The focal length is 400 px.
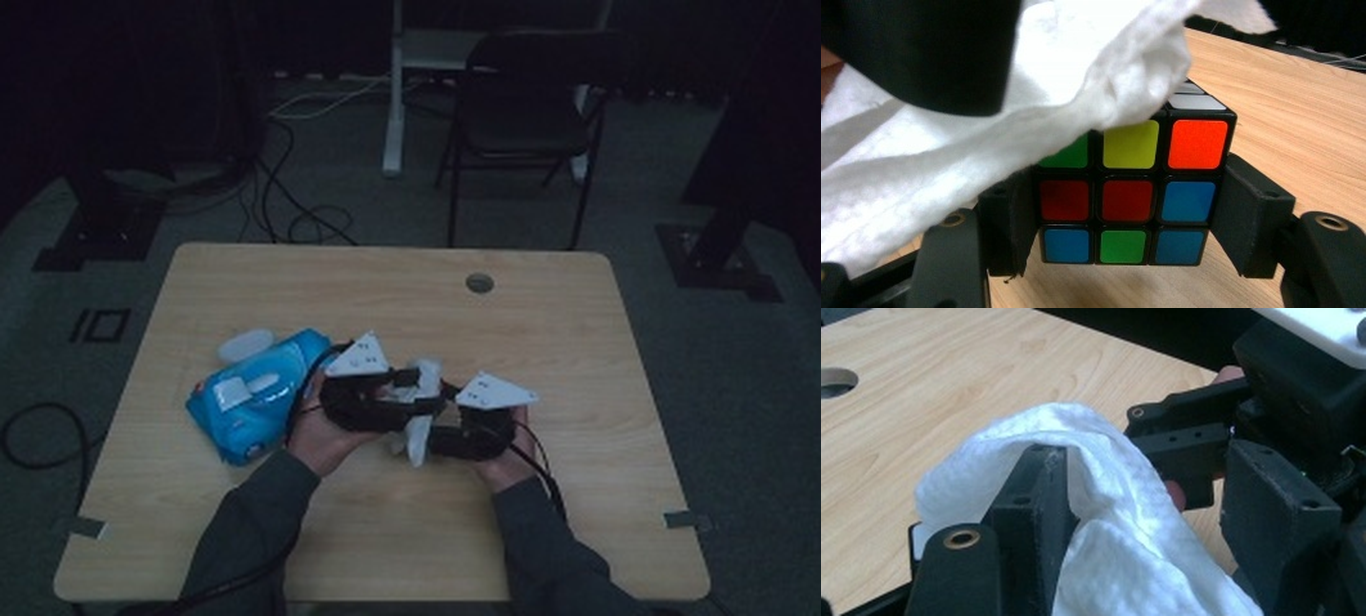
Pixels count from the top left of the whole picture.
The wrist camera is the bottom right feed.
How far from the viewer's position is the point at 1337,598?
6.6 centimetres

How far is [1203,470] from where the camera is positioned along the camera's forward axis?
179 millimetres

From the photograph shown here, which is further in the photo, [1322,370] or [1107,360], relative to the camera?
[1107,360]

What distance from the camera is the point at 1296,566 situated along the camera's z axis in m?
0.071

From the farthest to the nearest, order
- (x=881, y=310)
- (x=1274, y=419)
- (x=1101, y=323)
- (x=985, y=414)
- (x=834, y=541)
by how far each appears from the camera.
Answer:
1. (x=1101, y=323)
2. (x=881, y=310)
3. (x=985, y=414)
4. (x=834, y=541)
5. (x=1274, y=419)

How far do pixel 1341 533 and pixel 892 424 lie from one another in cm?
32.9

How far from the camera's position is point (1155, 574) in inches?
3.31

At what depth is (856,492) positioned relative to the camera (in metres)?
0.271

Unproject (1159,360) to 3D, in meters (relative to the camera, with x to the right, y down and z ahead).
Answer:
(0.074, -0.114, 0.447)

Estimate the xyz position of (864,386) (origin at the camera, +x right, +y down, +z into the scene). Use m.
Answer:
(-0.198, -0.065, 0.353)

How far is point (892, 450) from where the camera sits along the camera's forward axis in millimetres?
302

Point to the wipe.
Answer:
[1125,542]

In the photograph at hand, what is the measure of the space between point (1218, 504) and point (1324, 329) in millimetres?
199

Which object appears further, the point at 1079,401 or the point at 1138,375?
the point at 1138,375

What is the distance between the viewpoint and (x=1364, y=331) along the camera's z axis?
0.334 feet

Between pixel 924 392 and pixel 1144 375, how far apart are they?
0.214m

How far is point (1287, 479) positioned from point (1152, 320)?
0.720 m

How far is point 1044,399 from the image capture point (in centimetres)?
36.8
